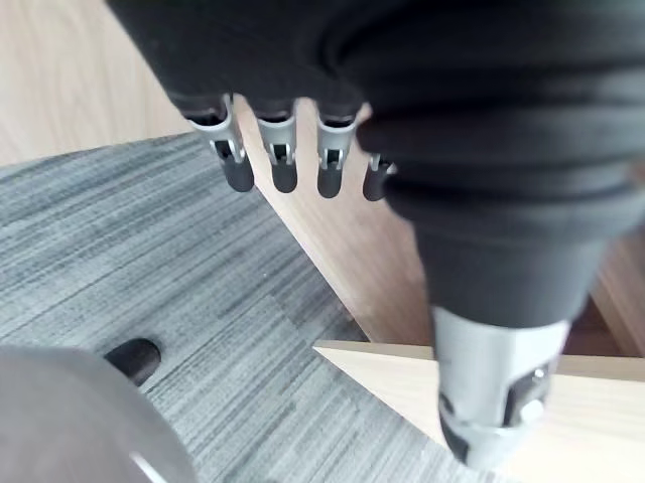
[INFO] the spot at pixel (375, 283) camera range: 64cm
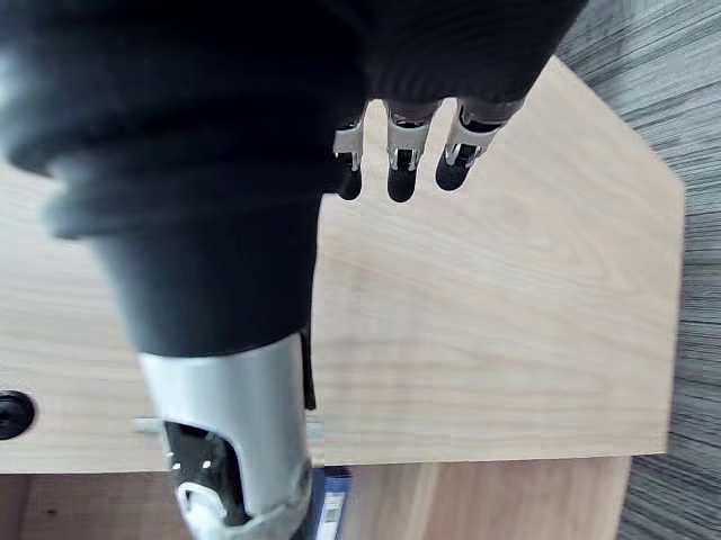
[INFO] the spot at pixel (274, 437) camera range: 6cm
